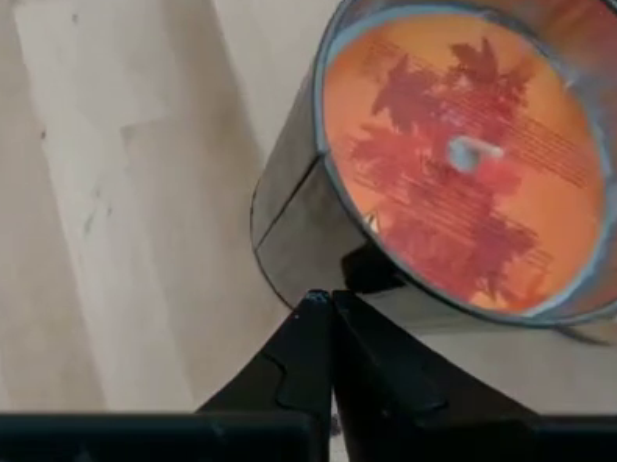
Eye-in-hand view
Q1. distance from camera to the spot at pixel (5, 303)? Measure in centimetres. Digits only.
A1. 27.7

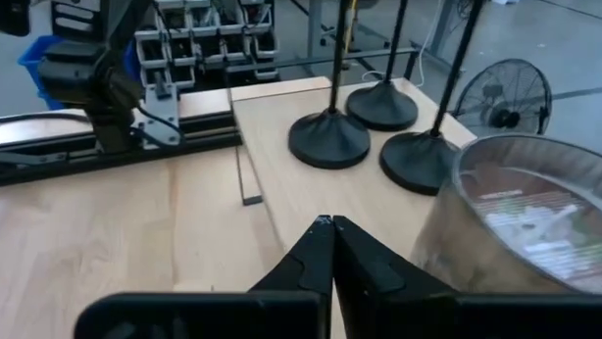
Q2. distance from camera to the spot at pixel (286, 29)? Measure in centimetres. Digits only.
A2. 300.2

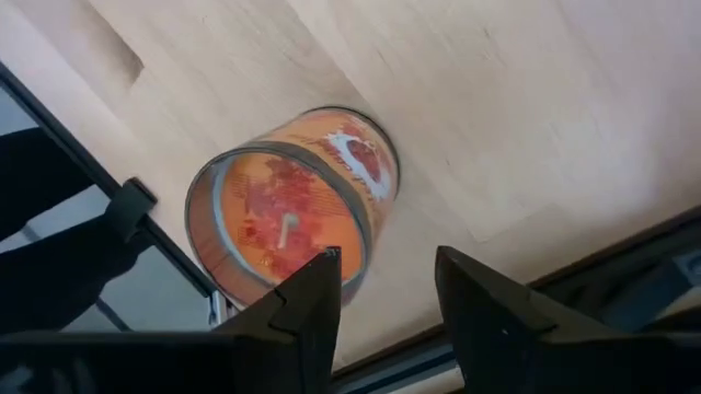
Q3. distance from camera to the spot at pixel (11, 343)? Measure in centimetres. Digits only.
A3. 3.5

